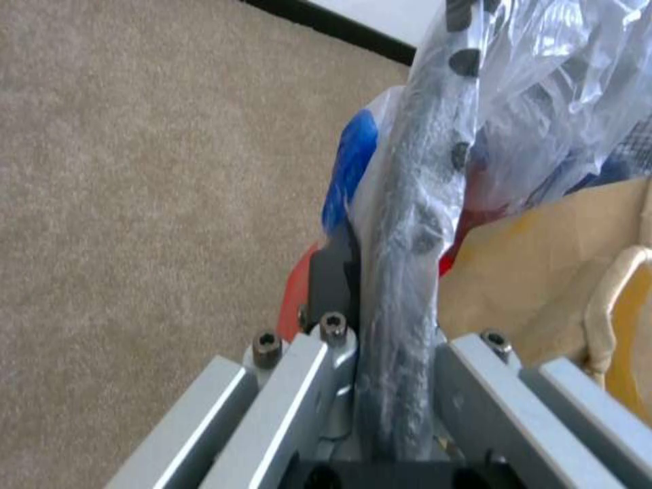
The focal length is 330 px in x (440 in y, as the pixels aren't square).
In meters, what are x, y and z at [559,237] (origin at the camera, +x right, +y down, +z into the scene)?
(0.114, -0.002, 0.161)

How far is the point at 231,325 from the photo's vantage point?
48.9 cm

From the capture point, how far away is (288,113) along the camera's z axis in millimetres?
731

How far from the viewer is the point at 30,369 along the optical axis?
14.30 inches

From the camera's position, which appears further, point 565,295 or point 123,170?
point 123,170

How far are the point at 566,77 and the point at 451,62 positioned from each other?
3.40 inches

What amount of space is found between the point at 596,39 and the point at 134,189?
53.8cm

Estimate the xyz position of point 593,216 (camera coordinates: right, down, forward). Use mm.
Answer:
(127, -9, 156)

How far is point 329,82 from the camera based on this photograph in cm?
84.9

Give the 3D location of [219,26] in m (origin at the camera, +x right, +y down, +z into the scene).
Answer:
(-0.236, -0.359, 0.734)

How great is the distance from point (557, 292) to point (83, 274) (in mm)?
498

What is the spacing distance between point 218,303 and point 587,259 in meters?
0.44

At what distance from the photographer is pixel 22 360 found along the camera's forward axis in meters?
0.36

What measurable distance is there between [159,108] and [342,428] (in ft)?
1.97

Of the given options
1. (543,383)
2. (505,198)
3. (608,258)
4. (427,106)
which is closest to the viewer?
(543,383)

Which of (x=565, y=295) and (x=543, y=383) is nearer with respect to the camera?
(x=543, y=383)

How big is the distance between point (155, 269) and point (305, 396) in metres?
0.46

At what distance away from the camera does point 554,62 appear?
146 millimetres

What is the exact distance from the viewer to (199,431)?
7.1 centimetres

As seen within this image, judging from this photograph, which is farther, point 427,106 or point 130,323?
point 130,323

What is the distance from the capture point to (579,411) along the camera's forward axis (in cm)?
7.3

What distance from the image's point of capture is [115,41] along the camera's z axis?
0.59 m

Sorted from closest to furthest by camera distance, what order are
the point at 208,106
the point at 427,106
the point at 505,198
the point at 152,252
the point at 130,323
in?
the point at 427,106 → the point at 505,198 → the point at 130,323 → the point at 152,252 → the point at 208,106
